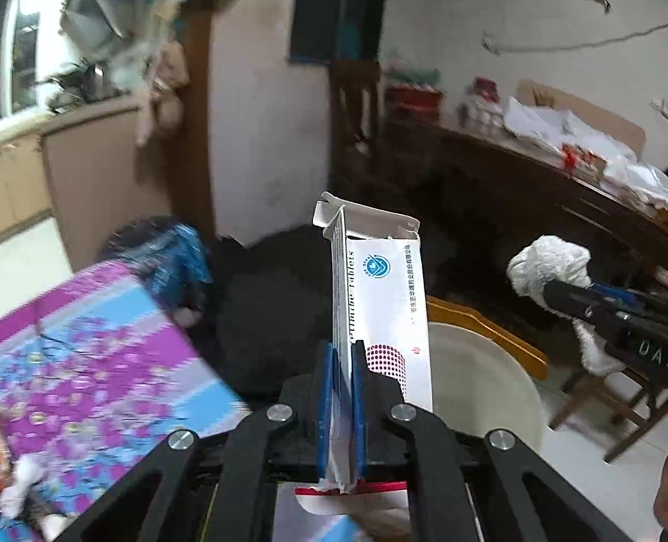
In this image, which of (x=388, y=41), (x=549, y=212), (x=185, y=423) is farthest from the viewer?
(x=388, y=41)

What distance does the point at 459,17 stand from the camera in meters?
1.284

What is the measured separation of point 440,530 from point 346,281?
10.5cm

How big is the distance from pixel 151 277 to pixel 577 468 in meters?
1.490

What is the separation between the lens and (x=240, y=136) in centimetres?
104.9

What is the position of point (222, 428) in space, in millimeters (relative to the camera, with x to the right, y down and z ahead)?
(-111, 154, 268)

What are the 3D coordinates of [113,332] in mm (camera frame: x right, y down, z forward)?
(-299, 81, 345)

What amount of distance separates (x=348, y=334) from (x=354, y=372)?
0.072 feet

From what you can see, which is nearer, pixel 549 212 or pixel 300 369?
pixel 549 212

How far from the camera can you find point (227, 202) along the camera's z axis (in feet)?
3.766

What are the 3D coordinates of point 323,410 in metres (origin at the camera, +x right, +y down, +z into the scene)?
(-0.003, 0.039, 0.082)

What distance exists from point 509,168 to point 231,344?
0.853 meters

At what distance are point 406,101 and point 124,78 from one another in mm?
1641

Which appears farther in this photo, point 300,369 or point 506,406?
point 300,369

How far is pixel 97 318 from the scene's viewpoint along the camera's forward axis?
35.9 cm

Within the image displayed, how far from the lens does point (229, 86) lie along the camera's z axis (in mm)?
910

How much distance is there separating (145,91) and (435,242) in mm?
1501

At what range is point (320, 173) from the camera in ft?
4.957

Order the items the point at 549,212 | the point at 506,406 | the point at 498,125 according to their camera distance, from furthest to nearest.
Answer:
the point at 498,125, the point at 549,212, the point at 506,406

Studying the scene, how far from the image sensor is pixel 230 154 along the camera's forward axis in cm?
105.5

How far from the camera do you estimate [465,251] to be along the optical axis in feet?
4.114

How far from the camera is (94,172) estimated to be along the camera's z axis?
879 mm

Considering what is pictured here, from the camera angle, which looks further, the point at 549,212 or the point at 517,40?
the point at 517,40
